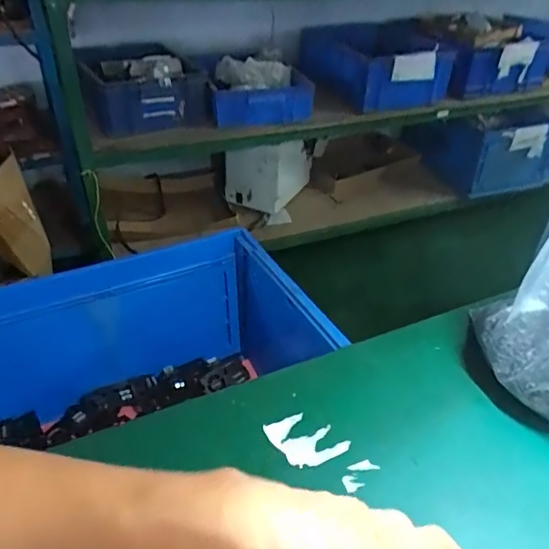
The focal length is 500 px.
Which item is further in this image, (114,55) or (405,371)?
(114,55)

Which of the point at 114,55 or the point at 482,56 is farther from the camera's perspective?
the point at 482,56

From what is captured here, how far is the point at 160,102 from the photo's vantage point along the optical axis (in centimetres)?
143.7

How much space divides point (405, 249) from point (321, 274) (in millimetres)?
380

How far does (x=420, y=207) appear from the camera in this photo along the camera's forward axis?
2.02 meters

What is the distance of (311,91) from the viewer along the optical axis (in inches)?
61.95

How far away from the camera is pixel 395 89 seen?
1631 millimetres

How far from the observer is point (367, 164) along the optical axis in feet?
7.86

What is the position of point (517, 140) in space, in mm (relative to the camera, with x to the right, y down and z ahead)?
(949, -522, 1964)

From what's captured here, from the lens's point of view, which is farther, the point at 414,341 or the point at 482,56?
the point at 482,56

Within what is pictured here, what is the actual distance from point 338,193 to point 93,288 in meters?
1.43

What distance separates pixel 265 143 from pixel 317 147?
553 mm

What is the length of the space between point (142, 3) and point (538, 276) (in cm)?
114.6

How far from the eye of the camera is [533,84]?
1.88m

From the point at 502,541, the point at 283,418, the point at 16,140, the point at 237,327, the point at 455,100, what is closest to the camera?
the point at 502,541

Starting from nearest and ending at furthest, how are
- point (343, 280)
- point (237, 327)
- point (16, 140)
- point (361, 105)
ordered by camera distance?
1. point (237, 327)
2. point (16, 140)
3. point (361, 105)
4. point (343, 280)

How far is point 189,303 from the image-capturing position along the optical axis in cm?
97.7

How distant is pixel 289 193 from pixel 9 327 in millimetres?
1354

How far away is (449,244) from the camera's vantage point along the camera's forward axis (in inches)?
84.50

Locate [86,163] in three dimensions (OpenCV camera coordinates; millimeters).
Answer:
(-559, -329, 1495)

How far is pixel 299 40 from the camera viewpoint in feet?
5.25

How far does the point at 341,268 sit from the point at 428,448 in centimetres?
165.6

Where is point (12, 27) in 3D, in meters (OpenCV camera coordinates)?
(-0.554, -0.523, 1.066)
